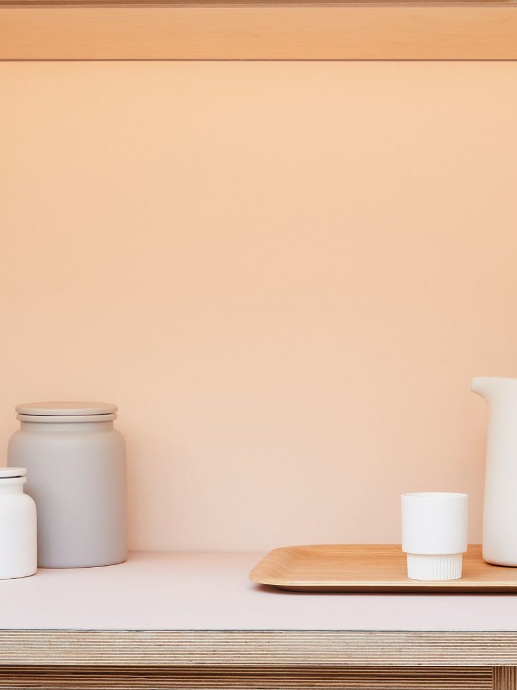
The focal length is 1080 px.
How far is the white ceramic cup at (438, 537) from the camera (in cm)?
112.4
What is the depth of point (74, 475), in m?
1.280
